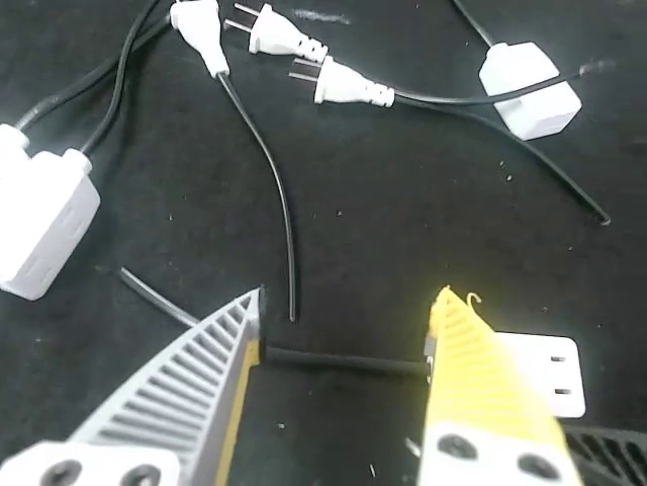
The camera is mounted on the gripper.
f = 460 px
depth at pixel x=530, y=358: 6.9 in
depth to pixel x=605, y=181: 9.3 in
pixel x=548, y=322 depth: 8.0 in
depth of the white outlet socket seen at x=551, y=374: 6.8 in
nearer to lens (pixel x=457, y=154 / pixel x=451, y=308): pixel x=451, y=308
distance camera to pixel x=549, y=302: 8.1 in
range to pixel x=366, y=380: 7.1 in
